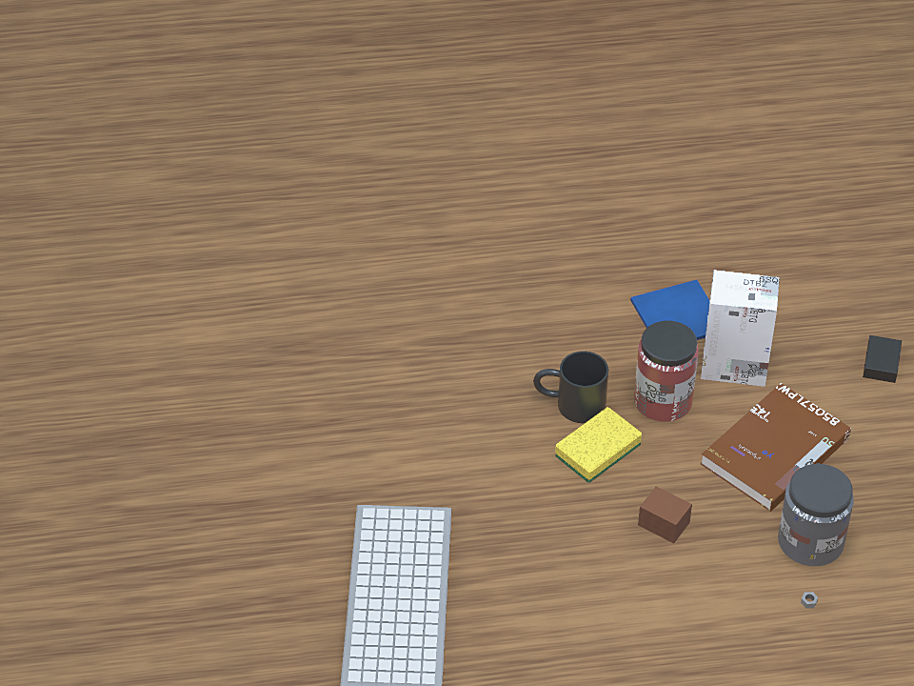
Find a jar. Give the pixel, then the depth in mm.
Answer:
[665, 371], 2999 mm

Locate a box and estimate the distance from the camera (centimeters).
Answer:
[882, 358], 313.6 centimeters

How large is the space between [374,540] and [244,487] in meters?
0.21

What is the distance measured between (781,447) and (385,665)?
2.150 ft

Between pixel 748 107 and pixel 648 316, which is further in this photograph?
pixel 748 107

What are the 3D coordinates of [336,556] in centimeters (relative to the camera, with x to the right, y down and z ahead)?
(-16.3, 28.9, 292.1)

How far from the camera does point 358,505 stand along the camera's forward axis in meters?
2.96

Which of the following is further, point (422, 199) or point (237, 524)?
point (422, 199)

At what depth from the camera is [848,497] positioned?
2.84m

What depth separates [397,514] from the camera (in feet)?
9.67

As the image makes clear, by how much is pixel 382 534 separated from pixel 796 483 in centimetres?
55.9

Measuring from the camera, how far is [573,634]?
2.83 m

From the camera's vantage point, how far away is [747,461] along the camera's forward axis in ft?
9.86

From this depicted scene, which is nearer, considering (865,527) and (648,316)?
(865,527)

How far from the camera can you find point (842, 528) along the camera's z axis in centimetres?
285.9

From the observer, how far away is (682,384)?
9.923 feet

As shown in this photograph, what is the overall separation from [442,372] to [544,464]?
0.23m

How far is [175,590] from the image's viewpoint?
2.88 m

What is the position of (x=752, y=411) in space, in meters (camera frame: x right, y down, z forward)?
(0.420, 0.097, 3.068)
